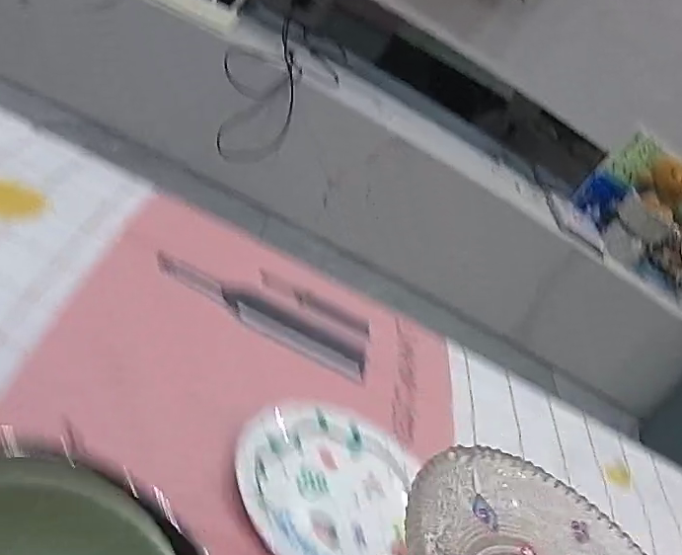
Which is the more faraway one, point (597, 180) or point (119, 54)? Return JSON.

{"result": "point (597, 180)"}

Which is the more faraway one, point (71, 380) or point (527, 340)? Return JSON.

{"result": "point (527, 340)"}

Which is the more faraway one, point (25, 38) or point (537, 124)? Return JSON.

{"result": "point (537, 124)"}

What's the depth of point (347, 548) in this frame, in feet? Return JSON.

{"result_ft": 1.2}

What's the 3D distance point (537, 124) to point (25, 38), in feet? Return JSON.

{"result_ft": 3.9}

